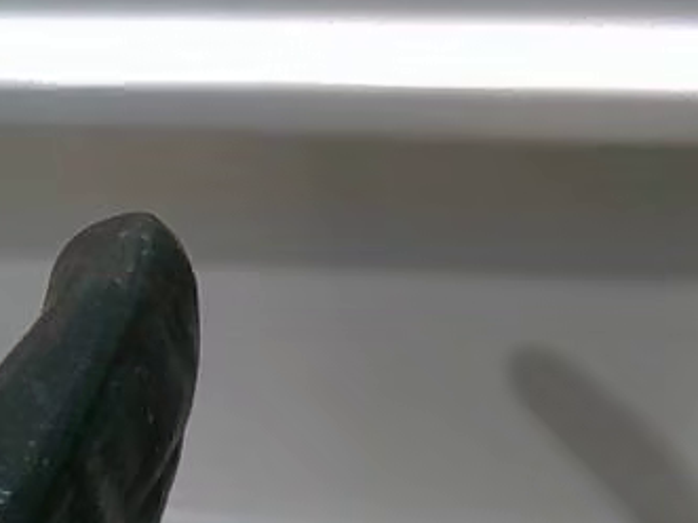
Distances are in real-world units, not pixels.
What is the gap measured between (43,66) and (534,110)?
0.069 m

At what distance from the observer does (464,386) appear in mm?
205

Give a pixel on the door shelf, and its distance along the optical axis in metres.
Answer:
[395,53], 0.116 metres

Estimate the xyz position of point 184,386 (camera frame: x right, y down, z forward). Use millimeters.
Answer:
(-17, 13, 90)

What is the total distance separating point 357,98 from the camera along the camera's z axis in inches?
4.64

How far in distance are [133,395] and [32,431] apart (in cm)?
1.3

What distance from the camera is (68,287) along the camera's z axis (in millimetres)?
83

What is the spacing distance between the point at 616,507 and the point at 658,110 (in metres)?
0.147

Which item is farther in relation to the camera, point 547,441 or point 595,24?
point 547,441

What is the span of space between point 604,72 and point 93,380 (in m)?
0.076

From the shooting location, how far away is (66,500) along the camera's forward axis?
0.062 meters

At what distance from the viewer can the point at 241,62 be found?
11.9cm

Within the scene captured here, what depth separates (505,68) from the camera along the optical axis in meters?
0.113

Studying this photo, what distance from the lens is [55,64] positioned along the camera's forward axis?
0.123 m

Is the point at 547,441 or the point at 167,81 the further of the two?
the point at 547,441

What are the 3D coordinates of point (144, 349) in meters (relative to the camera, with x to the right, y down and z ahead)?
(-0.019, 0.008, 0.079)

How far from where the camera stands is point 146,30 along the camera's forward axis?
121 mm
